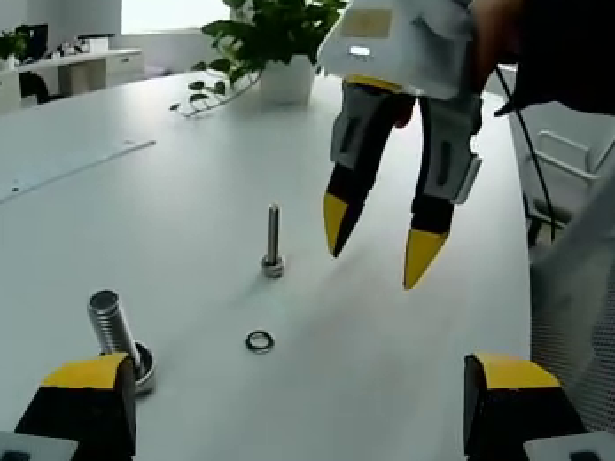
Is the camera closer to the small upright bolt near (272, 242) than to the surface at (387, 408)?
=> No.
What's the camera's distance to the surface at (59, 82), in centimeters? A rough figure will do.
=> 300 centimeters.
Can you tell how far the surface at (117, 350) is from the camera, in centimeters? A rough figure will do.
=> 18 centimeters.
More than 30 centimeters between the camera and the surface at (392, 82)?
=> No.
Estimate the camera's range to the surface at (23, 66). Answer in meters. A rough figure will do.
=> 2.20 meters.
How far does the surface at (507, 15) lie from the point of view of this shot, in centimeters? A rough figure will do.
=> 20 centimeters.
